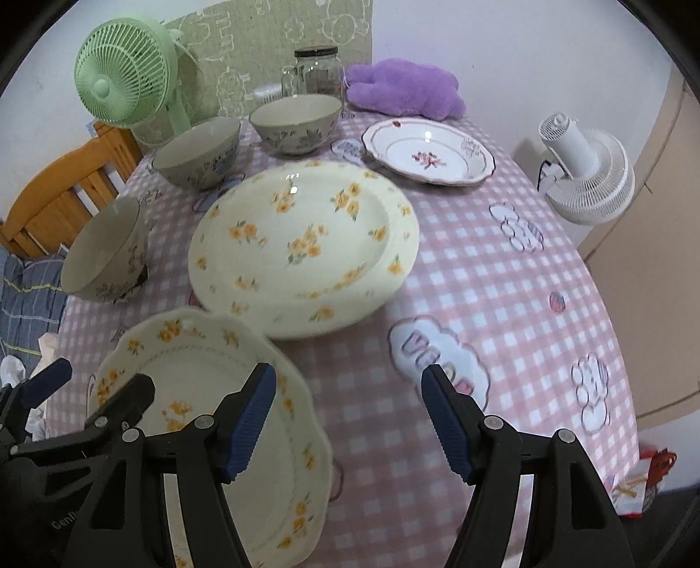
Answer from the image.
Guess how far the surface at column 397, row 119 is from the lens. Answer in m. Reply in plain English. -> Depth: 0.336 m.
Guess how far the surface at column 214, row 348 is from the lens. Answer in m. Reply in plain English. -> Depth: 0.180 m.
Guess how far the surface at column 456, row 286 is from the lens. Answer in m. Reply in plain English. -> Depth: 0.229 m.
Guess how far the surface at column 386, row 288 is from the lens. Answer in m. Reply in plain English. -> Depth: 0.189 m.
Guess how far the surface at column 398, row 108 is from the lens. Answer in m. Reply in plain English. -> Depth: 0.389 m.
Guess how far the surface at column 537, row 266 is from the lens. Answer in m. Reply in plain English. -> Depth: 0.241 m.
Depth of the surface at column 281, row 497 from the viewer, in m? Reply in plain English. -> Its depth is about 0.137 m.
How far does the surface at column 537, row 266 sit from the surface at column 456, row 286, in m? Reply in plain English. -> Estimated: 0.113 m.
